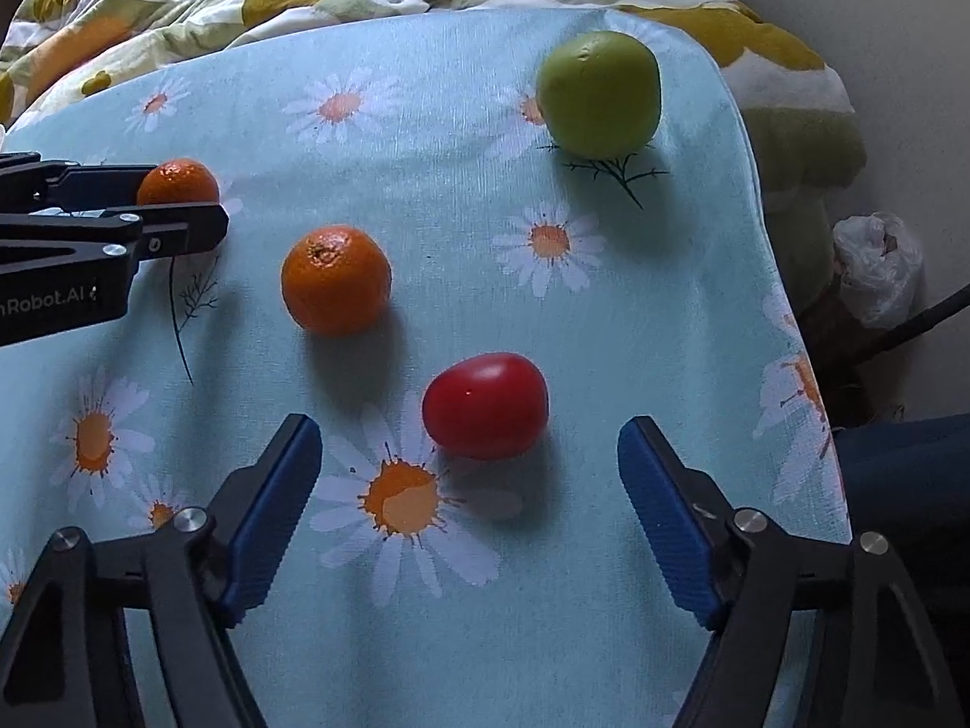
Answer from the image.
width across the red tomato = 3.5 centimetres.
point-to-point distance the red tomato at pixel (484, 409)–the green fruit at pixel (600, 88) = 11.6 centimetres.
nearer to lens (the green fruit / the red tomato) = The red tomato.
